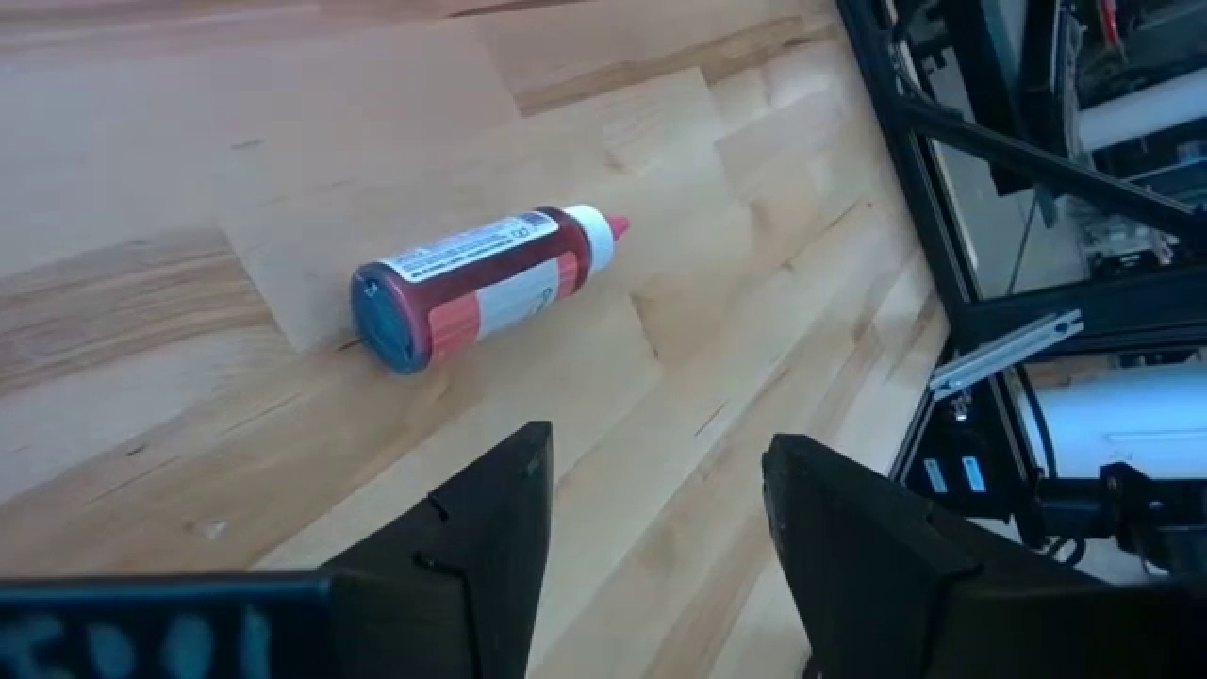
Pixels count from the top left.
(1) With the gripper opened to 70 millimetres, will the red bottle fit between the fingers? Return a boolean.
Solution: True
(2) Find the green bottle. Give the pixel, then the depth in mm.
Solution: Green bottle not visible
